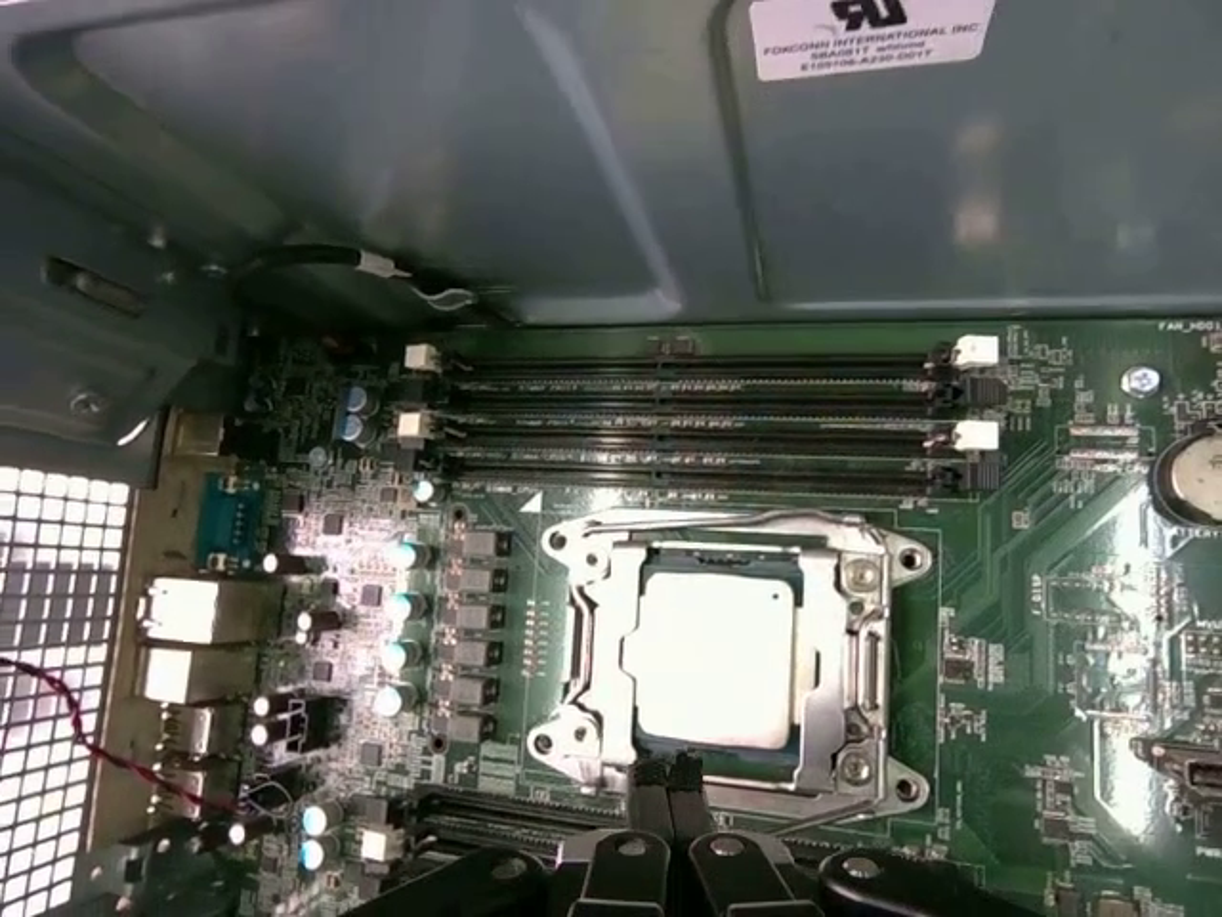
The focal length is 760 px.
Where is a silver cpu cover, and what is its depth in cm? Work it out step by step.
Location: (728, 629)
Edge pixels: (726, 807), (733, 514)
Apparent span = √((733 - 726)² + (807 - 514)²) = 293 px
Actual span ≈ 7.4 cm
Distance = focal length × actual span / apparent span = 760 × 7.4 / 293 = 19.2 cm
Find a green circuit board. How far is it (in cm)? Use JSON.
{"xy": [1054, 640], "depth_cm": 18.0}
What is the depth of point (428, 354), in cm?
21.6
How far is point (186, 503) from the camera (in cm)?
22.9
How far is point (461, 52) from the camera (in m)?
0.11
